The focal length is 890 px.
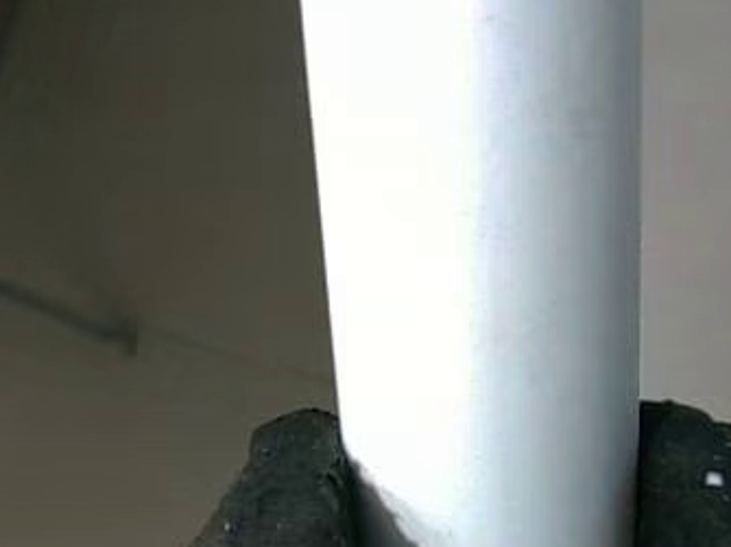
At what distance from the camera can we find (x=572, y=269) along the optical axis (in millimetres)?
75

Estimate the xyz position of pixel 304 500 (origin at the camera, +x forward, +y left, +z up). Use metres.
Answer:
(0.075, 0.005, -0.019)

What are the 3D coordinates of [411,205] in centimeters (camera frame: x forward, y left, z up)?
(7.5, -0.4, 0.5)

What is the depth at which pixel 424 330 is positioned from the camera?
7.6cm

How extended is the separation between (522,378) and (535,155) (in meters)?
0.019

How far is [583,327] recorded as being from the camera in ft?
0.250

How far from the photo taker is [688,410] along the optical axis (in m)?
0.086

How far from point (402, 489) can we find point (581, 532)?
1.7cm

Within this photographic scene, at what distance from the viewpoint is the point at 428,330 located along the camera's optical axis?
2.99 inches

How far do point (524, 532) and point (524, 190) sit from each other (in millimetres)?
30

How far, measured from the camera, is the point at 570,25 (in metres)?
0.072

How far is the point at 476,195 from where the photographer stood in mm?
73

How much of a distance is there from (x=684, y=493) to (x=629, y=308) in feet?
0.057

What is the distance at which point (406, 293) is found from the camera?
7.6 centimetres

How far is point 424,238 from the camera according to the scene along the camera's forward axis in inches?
2.96

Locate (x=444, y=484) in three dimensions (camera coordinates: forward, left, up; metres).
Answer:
(0.076, -0.007, -0.019)

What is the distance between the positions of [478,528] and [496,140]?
3.3cm
